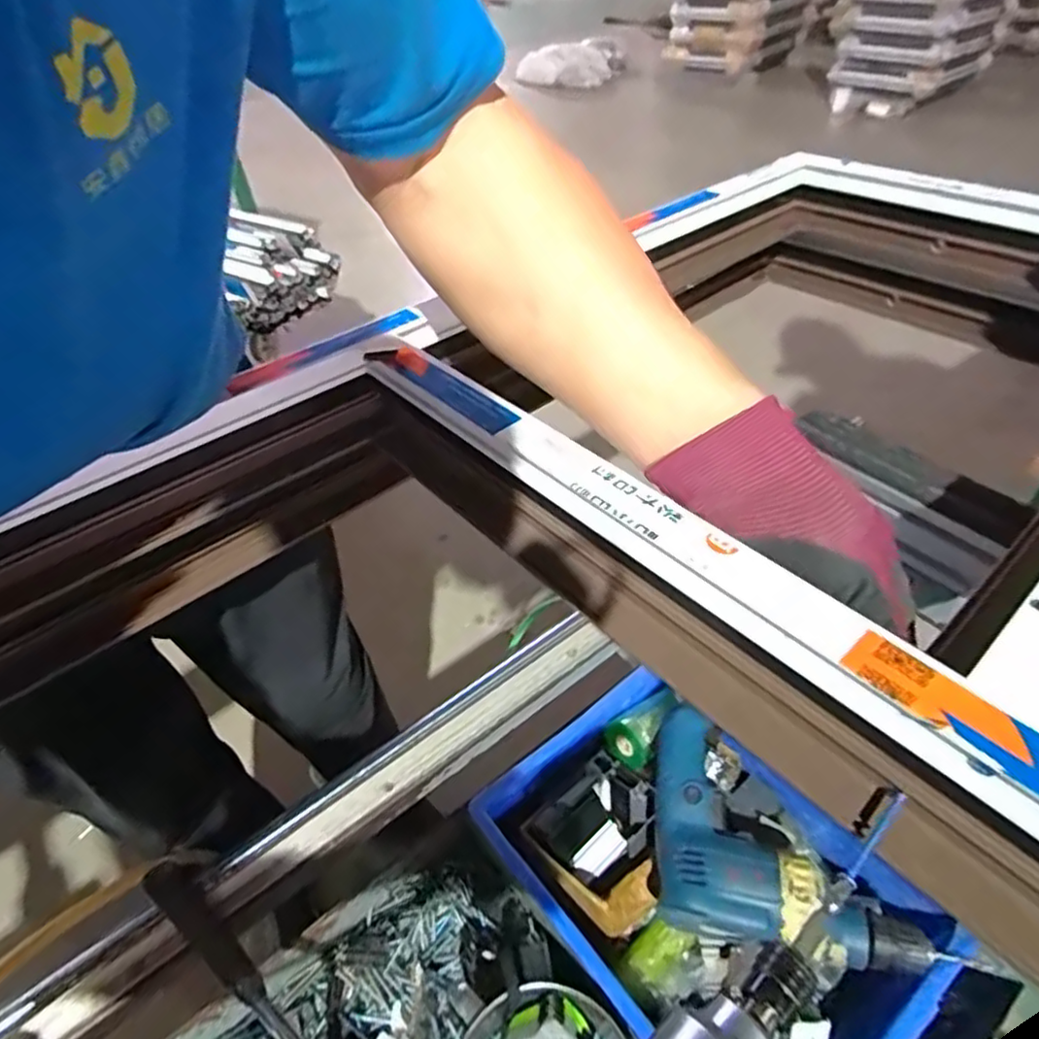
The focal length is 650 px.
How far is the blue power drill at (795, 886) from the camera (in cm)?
53.6
